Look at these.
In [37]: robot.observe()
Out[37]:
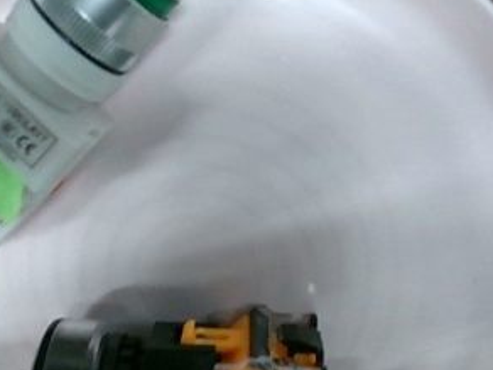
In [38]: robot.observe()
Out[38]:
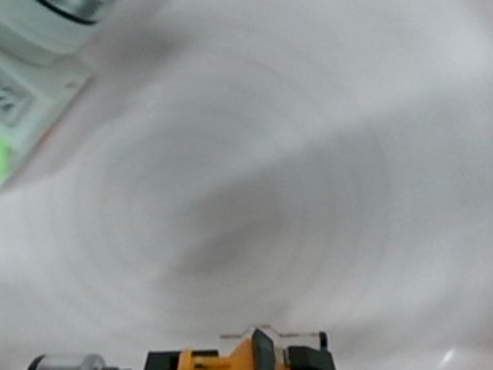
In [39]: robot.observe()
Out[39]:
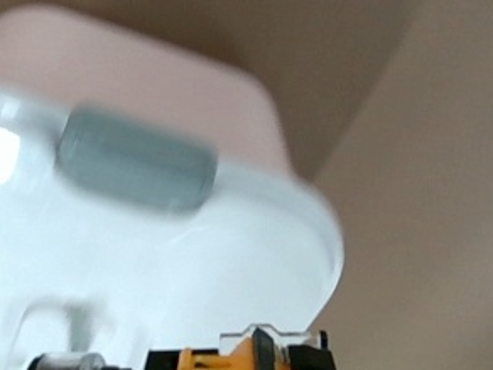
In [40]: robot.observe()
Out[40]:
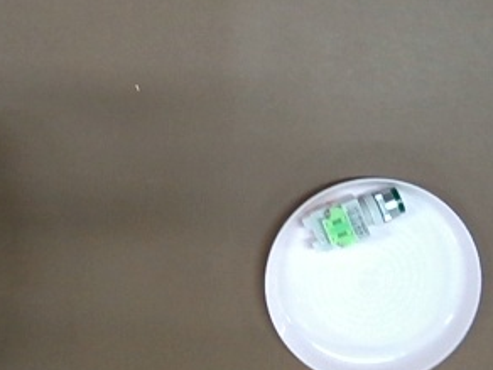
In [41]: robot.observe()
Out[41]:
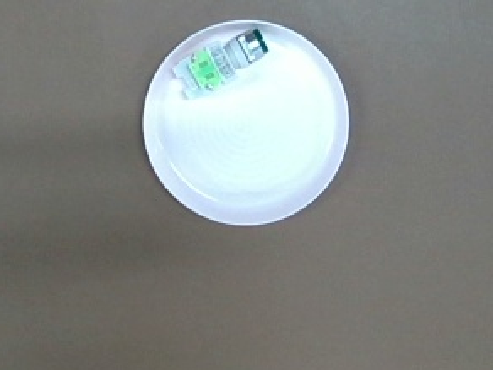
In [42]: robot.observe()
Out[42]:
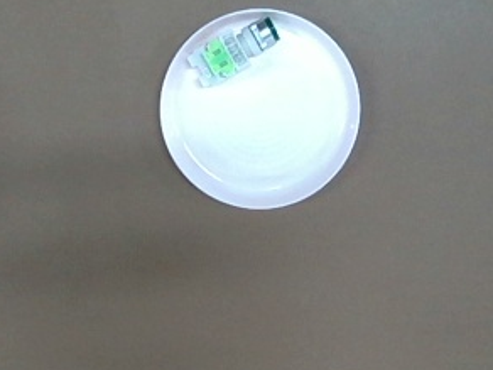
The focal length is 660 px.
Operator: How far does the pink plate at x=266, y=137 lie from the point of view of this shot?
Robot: 62.3 centimeters
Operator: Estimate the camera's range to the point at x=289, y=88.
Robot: 61.5 centimeters
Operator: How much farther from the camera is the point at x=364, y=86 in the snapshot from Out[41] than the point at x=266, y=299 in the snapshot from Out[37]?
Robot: 42.9 centimeters
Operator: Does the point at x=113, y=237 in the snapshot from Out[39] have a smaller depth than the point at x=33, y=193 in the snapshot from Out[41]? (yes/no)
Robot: yes
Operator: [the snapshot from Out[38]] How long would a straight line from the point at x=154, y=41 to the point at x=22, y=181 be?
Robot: 5.1 centimeters
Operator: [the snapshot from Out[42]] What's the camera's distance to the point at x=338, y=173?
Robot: 63.3 centimeters
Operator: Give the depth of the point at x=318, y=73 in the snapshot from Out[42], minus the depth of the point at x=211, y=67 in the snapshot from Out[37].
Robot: 45.7 centimeters
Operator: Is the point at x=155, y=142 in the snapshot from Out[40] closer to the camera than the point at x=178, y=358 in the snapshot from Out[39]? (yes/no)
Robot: no
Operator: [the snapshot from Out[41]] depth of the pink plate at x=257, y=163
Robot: 60.8 centimeters
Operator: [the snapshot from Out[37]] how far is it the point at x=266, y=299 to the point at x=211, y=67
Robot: 6.1 centimeters
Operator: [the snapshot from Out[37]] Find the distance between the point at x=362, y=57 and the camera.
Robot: 15.0 centimeters
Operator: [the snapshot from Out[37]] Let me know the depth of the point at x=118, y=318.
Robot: 17.4 centimeters
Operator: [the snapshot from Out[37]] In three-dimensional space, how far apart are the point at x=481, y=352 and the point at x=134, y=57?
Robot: 11.1 centimeters
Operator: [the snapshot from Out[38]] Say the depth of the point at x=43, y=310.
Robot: 18.0 centimeters
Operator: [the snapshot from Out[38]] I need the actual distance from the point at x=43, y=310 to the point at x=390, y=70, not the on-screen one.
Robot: 11.2 centimeters
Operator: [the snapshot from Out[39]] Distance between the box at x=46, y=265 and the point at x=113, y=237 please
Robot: 4.0 centimeters
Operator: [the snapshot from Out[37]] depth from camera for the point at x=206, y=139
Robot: 15.9 centimeters
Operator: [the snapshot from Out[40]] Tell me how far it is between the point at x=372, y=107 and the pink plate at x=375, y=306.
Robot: 17.7 centimeters
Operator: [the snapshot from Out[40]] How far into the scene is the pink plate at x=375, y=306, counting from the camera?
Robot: 58.8 centimeters
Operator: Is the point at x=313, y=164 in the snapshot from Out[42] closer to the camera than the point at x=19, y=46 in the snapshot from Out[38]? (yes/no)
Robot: no
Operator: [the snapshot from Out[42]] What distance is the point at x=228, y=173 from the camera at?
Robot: 62.8 centimeters
